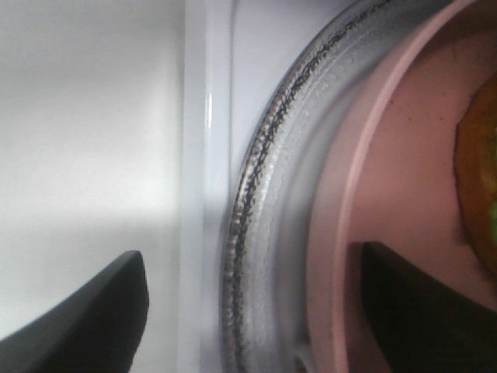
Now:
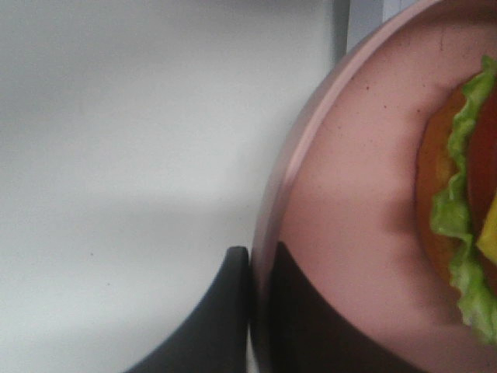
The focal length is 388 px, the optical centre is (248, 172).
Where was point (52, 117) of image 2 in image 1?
out of view
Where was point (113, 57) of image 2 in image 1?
out of view
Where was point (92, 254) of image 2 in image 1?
out of view
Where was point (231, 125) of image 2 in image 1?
[34, 248]
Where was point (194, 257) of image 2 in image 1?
out of view
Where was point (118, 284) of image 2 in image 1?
out of view
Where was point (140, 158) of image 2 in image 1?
out of view
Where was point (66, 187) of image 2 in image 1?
out of view
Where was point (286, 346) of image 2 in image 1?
on the gripper
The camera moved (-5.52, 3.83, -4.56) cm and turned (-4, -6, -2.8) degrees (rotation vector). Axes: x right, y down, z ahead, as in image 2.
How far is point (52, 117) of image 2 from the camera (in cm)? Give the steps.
Same point in image 1: out of view, so can't triangulate
Depth ≈ 17.4 cm
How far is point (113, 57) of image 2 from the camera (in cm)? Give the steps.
Same point in image 1: out of view, so can't triangulate
Depth ≈ 18.0 cm
